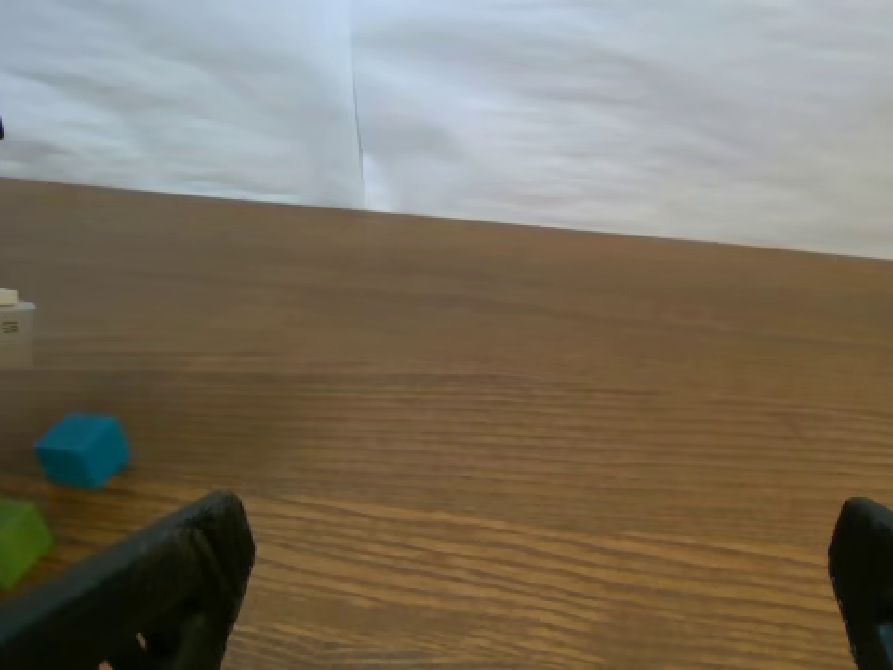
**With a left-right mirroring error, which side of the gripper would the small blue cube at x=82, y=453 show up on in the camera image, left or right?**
Right

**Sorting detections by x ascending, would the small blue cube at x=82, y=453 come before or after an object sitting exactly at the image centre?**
Before

